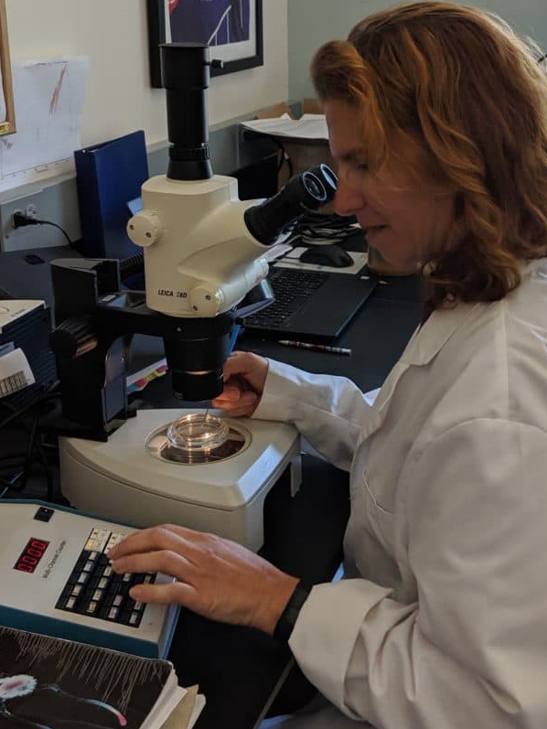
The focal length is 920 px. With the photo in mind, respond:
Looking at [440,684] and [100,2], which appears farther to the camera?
[100,2]

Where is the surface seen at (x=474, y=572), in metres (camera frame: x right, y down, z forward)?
(0.18, 0.18, 0.82)

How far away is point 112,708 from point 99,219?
3.68ft

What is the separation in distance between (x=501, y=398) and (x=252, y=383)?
0.48 meters

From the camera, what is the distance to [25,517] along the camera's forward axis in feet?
3.31

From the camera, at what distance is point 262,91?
8.44 ft

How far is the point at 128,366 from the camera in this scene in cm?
131

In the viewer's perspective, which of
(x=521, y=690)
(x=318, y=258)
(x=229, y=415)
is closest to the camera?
(x=521, y=690)

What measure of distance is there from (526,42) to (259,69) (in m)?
1.67

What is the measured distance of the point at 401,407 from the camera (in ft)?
3.43

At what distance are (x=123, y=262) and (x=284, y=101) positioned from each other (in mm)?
1597

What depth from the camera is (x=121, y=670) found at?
843 mm

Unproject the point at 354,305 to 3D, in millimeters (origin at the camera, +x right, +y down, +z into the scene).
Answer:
(160, -118, 1804)

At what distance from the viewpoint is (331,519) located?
1.18 meters

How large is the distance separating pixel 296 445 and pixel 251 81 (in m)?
1.57

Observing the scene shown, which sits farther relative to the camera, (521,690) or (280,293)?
(280,293)

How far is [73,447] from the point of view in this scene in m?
1.13

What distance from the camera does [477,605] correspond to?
0.82 m

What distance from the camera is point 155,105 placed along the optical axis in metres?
2.04

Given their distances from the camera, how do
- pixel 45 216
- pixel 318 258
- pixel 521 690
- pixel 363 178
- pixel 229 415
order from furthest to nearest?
pixel 318 258 > pixel 45 216 > pixel 229 415 > pixel 363 178 > pixel 521 690

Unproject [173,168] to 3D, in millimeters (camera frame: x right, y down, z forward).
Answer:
(-110, -216, 1010)

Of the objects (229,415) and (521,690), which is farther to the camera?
(229,415)

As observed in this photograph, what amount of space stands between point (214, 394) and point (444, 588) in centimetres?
39
